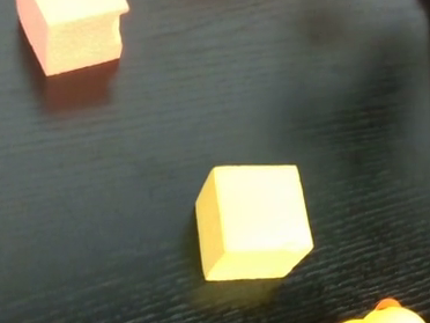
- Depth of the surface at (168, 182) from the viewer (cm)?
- Approximately 31.6 centimeters.
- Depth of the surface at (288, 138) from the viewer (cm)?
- Approximately 34.5 centimeters.
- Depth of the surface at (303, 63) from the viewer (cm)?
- Approximately 37.2 centimeters.
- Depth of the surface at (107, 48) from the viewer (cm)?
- Approximately 33.1 centimeters.
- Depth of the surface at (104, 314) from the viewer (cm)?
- Approximately 27.9 centimeters.
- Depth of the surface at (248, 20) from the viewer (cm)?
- Approximately 37.8 centimeters.
